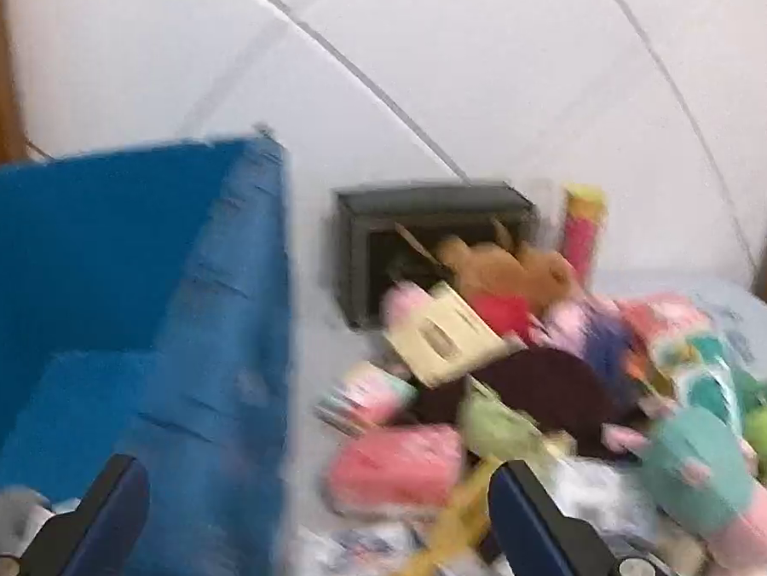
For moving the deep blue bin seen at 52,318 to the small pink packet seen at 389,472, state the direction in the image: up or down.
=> down
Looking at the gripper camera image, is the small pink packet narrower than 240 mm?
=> yes
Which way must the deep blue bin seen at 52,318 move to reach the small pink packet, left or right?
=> right
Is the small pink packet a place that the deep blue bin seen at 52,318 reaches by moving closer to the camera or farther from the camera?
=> closer
